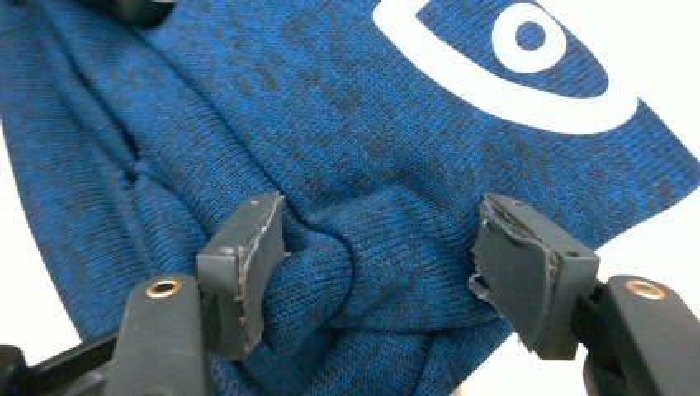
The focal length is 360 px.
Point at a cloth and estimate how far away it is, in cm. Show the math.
Pixel: (347, 149)
Endpoints: (22, 198), (681, 198)
Size in the image = 681 - 22 = 659 px
True size ≈ 22.2 cm
Distance from the camera = focal length * true size / size in the image = 360 * 22.2 / 659 = 12.1 cm
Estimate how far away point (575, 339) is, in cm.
7.0
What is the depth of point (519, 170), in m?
0.106
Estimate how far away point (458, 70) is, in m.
0.133
